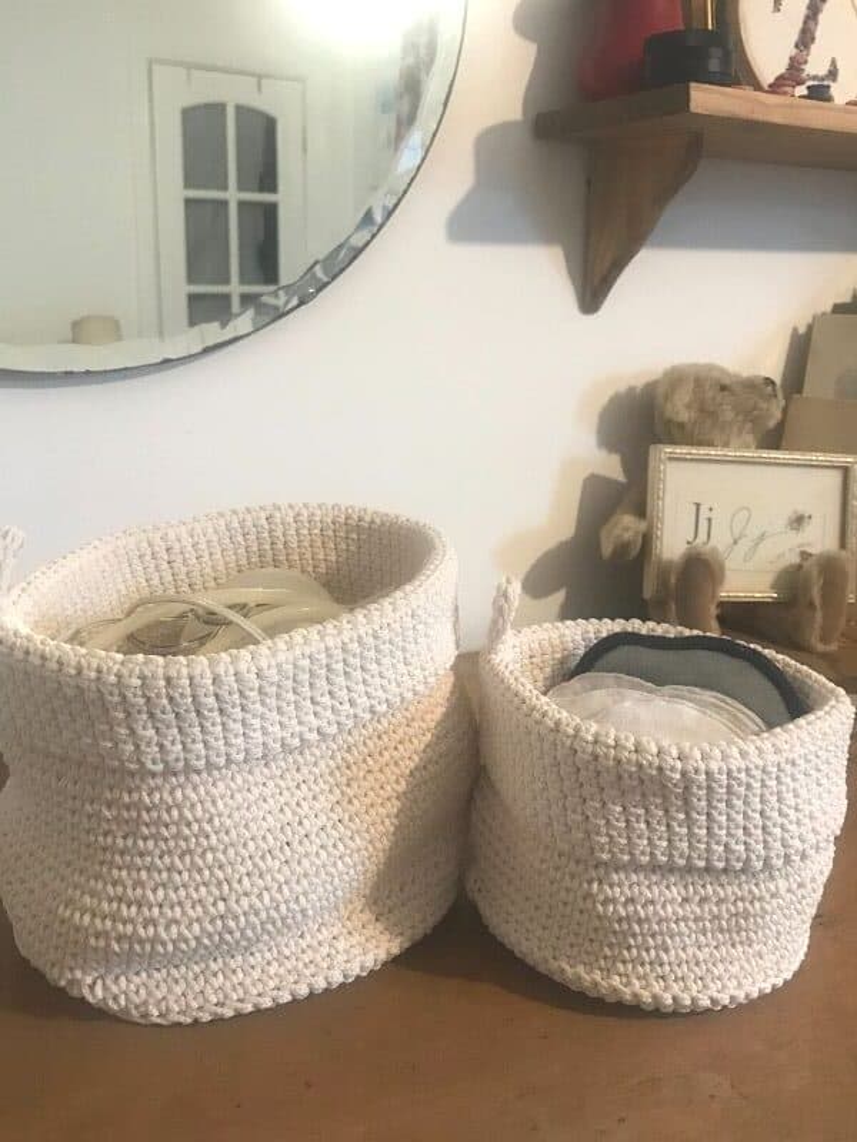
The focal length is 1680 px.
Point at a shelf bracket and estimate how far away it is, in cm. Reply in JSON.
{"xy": [630, 200], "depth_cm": 102.0}
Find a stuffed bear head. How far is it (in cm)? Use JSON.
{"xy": [714, 407], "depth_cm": 108.7}
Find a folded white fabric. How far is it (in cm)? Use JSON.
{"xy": [656, 710], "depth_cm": 77.1}
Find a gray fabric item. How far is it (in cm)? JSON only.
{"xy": [702, 675], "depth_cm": 81.2}
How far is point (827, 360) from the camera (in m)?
1.157
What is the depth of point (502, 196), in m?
1.024
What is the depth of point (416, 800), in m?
0.770
